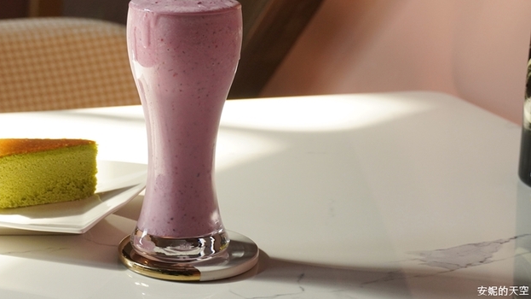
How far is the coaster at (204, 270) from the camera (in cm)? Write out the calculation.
Endpoints: (120, 260), (259, 254)
Real span ≈ 10.3 cm
Apparent span = √((259 − 120)² + (260 − 254)²) = 139 px
Focal length ≈ 1410 px
Depth = focal length × real span ÷ apparent span = 1410 × 10.3 ÷ 139 = 104.5 cm
